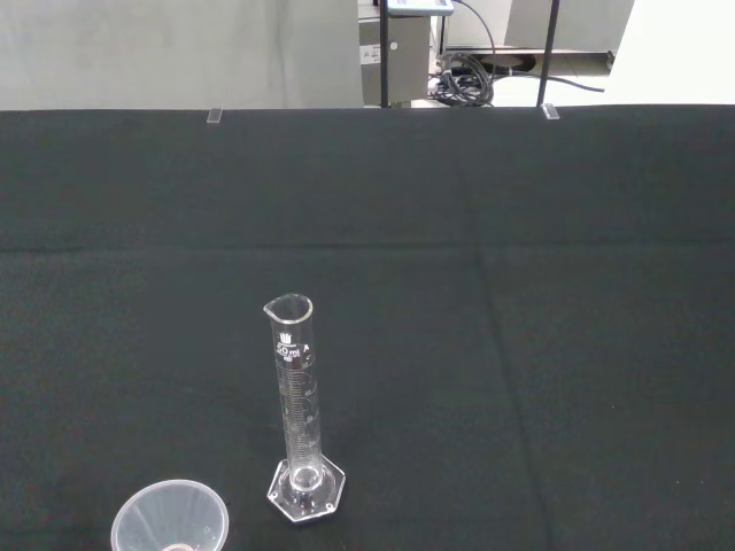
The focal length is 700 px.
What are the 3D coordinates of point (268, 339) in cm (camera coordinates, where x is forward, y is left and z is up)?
(69.0, 10.1, -6.2)

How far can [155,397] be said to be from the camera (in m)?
0.63

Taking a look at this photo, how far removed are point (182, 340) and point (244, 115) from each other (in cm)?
46.4

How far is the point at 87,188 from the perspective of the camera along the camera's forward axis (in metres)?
0.89

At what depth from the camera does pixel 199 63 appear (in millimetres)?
2050

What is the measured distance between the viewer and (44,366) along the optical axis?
2.166ft

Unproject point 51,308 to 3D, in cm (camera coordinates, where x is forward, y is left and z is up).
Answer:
(72.0, 32.5, -3.2)

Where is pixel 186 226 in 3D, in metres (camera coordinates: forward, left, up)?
(0.830, 0.217, 0.059)

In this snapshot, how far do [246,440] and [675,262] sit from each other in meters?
0.51

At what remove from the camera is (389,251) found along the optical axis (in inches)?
31.39

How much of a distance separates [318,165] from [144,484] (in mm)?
498

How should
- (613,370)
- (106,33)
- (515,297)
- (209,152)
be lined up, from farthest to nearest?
1. (106,33)
2. (209,152)
3. (515,297)
4. (613,370)

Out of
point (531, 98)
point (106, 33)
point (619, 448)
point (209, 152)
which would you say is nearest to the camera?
point (619, 448)

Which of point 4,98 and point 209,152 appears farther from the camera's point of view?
point 4,98

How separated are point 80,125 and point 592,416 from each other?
794mm

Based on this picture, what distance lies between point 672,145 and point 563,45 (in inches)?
81.41

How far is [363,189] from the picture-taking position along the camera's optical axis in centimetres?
89.4

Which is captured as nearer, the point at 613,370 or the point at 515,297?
the point at 613,370

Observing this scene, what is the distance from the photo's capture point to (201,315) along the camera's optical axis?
0.71m

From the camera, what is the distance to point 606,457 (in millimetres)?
592

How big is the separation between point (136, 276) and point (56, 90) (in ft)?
5.04

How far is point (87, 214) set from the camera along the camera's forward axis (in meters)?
0.84
